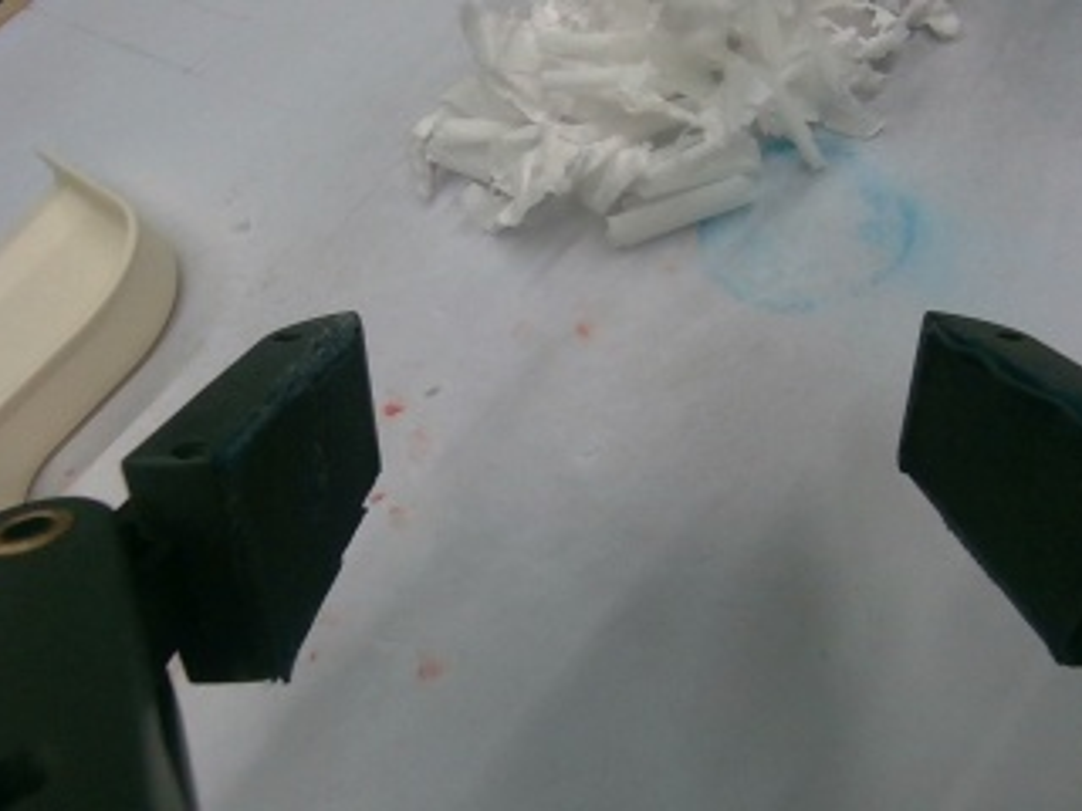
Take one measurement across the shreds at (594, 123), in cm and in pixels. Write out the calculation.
True span ≈ 11.9 cm
Opposite edges: (417, 123), (880, 123)
Span in pixels = 880 - 417 = 463 px
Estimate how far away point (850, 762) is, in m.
0.11
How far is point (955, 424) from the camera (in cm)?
8.9
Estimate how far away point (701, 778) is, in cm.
11.2
